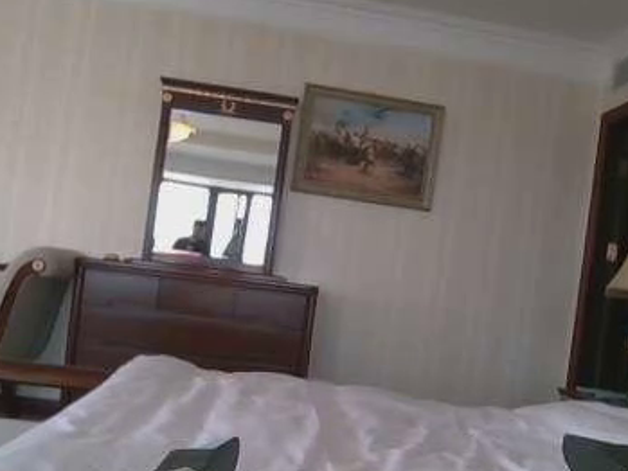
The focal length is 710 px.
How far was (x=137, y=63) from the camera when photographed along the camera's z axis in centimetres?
396.3

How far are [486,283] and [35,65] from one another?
8.953 feet

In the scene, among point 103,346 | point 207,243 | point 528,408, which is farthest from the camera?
point 207,243

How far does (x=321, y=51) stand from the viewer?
4.04 metres

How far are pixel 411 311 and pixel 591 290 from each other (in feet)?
3.40

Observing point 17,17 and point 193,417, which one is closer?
point 193,417

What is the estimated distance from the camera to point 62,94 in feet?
12.88

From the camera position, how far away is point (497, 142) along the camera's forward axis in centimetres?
408.7

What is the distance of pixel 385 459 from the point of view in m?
1.17

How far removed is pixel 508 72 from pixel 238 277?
1990mm

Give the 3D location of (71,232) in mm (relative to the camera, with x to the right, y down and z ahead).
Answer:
(-1286, -8, 3885)

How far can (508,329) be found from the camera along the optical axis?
402.4 cm

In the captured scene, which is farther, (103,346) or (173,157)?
(173,157)

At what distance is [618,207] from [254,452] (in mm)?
3422

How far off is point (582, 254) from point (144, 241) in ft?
8.14

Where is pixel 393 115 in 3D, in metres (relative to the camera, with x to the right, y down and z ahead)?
(0.452, -0.670, 4.046)

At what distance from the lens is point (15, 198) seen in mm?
3876

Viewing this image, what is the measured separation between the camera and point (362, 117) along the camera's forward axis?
4031 millimetres

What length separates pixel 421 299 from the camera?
4003 mm

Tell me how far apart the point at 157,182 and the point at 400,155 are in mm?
1339

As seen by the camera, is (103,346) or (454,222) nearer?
(103,346)

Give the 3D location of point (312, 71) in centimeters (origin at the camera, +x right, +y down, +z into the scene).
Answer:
(-0.3, -90.9, 403.0)

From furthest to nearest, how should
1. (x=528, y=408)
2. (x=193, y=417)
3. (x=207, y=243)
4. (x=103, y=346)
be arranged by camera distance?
(x=207, y=243) > (x=103, y=346) > (x=528, y=408) > (x=193, y=417)
